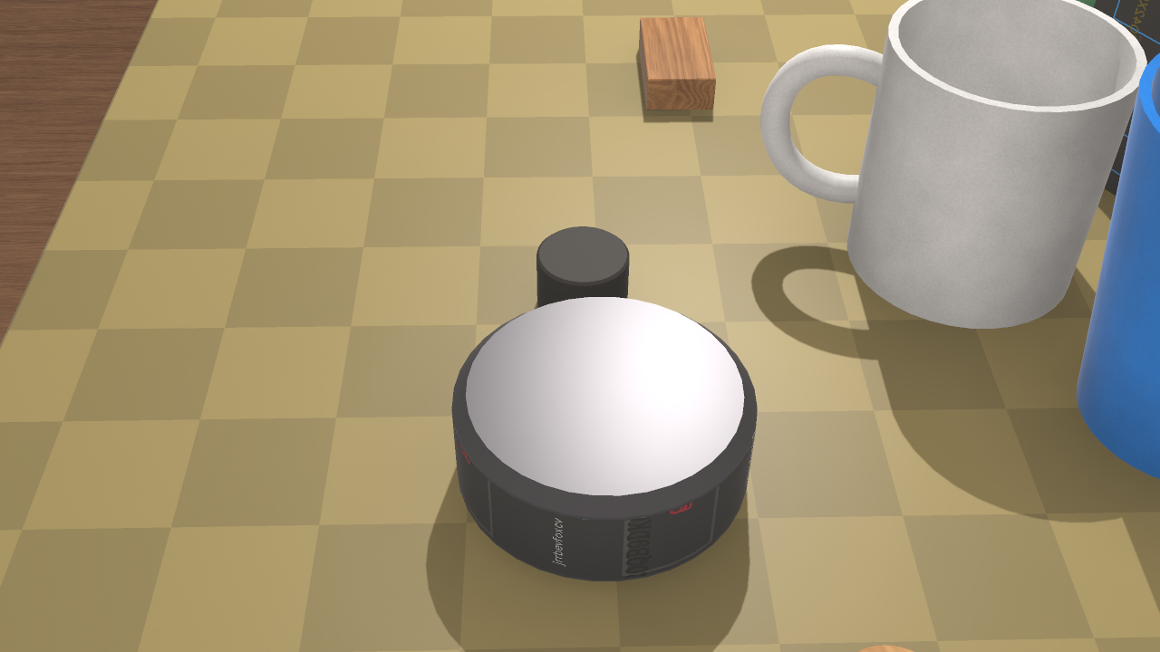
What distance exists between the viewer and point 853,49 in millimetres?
404

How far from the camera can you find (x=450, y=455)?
374mm

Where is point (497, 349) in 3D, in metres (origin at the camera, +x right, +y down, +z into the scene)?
(-0.024, 0.007, 0.357)

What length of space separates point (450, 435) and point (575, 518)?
7.4 cm

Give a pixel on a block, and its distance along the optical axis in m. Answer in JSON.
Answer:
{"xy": [676, 63], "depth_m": 0.512}

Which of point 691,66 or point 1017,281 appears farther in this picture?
point 691,66

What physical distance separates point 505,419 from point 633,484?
0.133ft

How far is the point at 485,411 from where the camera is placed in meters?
0.339

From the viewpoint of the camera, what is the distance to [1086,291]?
432 millimetres

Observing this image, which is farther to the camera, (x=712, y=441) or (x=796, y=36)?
(x=796, y=36)

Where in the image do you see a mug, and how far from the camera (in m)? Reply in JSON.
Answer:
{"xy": [969, 164], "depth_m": 0.377}

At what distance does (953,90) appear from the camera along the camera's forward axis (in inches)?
14.49

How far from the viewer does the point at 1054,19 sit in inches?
16.31

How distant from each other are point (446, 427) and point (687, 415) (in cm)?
8.3

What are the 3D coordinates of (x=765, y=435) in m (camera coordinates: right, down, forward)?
(0.057, 0.033, 0.381)

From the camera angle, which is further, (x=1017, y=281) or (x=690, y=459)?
(x=1017, y=281)

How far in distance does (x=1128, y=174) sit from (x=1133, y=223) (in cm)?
1.3

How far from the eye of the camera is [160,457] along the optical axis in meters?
0.372

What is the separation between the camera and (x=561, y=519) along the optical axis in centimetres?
32.0
